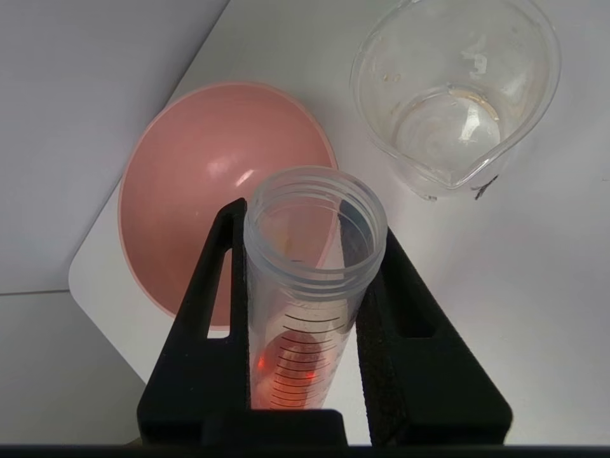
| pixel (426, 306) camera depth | 0.088 m |
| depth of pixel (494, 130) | 0.272 m |
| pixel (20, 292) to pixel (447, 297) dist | 0.353 m |
